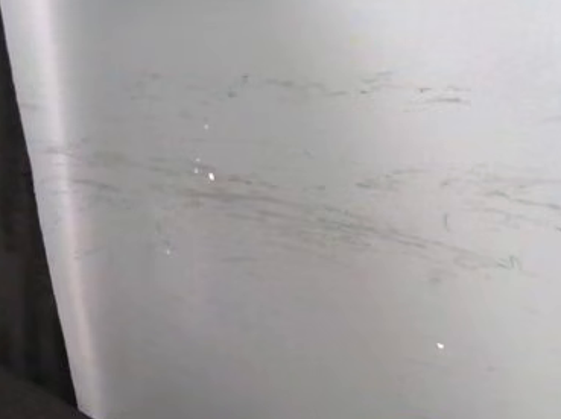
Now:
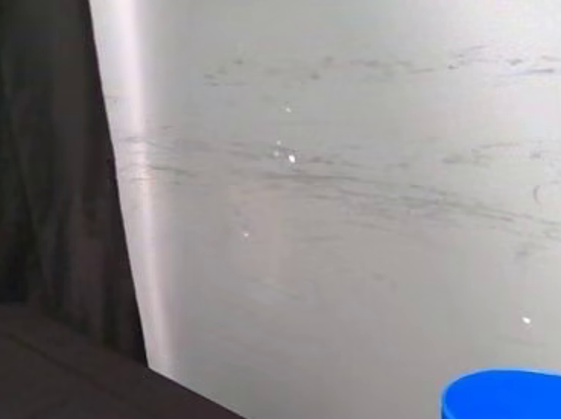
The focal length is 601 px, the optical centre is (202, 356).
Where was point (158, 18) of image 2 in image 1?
[75, 27]
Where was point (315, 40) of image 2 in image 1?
[231, 57]
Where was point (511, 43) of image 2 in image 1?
[419, 70]
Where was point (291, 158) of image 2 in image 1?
[210, 176]
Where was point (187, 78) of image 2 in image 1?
[106, 89]
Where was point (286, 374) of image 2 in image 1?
[212, 393]
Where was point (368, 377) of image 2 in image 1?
[291, 398]
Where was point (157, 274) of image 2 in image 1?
[82, 289]
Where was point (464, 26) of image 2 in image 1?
[374, 51]
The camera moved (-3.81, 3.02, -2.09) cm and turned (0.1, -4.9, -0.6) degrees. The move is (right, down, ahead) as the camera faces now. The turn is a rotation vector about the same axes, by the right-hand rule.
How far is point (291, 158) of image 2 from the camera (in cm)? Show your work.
Match in image 1: (210, 176)
Lens distortion: small
With the camera's turn undone = (210, 176) rotated by (-0.1, 4.9, 0.6) degrees = (263, 177)
Disparity in x = 263 − 291 = -28 px
Pixels from centre = 263 − 202 = 61 px
Depth = (focal length × move right − pixels from centre × move ahead) / disparity = (601 × (-3.81) − 61 × (-2.09)) / (-28) = (-2289.81 − (-127.49)) / (-28) = -2162.32 / (-28) = 77.2 cm
